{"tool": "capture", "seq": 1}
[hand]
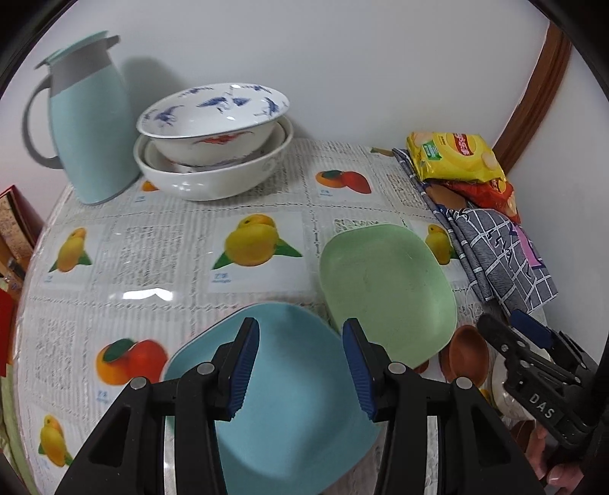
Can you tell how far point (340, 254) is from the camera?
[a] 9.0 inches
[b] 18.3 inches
a
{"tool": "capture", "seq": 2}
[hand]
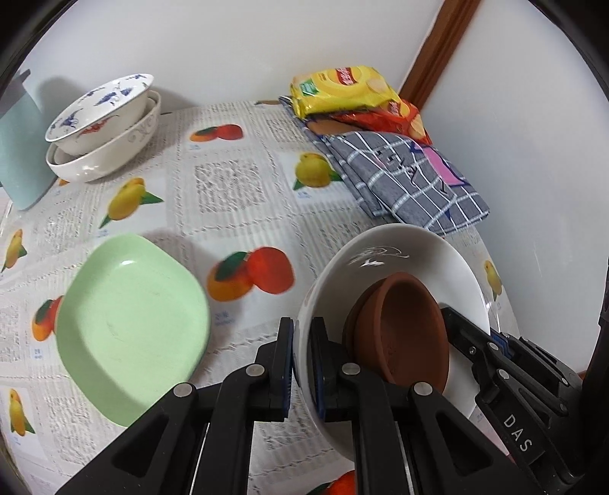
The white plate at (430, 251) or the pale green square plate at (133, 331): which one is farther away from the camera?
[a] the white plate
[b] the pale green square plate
b
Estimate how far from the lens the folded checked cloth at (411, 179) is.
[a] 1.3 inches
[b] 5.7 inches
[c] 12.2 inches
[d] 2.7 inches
c
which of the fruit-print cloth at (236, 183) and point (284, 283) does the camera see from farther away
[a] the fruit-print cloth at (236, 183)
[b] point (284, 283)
a
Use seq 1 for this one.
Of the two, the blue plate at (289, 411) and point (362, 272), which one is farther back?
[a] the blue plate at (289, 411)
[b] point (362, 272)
b
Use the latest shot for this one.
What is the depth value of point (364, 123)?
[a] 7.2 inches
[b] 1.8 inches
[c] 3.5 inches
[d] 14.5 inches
d
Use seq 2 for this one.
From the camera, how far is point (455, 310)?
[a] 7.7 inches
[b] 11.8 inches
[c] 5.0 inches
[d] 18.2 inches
c
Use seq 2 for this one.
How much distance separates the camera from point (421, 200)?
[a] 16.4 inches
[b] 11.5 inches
b
